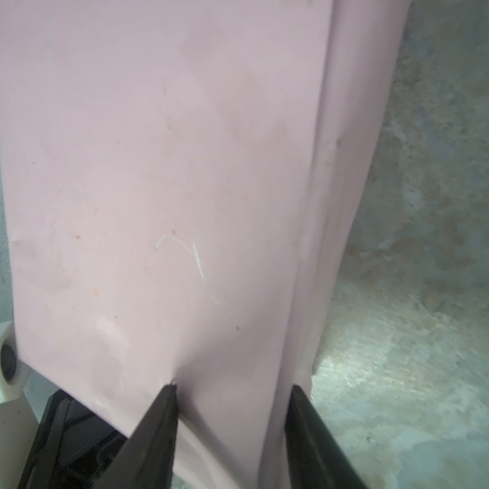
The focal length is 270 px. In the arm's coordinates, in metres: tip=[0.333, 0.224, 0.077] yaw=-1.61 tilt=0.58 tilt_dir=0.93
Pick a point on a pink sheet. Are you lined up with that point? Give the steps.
Pink sheet: pixel (188, 121)
Where the gripper would land: (236, 401)
Offset right in the picture ≈ -0.009 m
Offset up in the picture ≈ 0.085 m
Picture right, in the arm's axes = (cos(yaw), sin(yaw)) = (cos(-1.61), sin(-1.61)) = (-0.039, -0.999)
Picture up, in the arm's axes = (-sin(yaw), cos(yaw)) = (0.999, -0.039)
Move = offset right · picture right + offset up · picture up = -0.009 · (-0.039, -0.999) + 0.085 · (0.999, -0.039) = (0.085, 0.006) m
New position = tip + move = (0.333, 0.224) + (0.085, 0.006) = (0.418, 0.230) m
Length of the move = √(0.085² + 0.006²) = 0.085 m
Lined up (within 0.02 m)? 0.085 ≥ 0.02, so no
